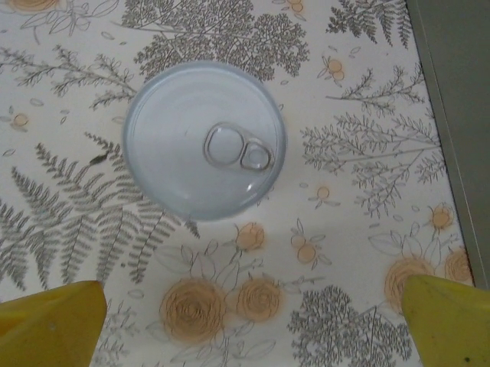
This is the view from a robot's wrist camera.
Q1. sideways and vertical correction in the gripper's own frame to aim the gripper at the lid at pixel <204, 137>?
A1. 0.02 m to the left, 0.03 m up

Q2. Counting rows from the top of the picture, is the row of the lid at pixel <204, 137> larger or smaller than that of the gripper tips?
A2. smaller

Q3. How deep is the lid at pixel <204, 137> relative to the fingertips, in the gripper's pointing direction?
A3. 0.06 m

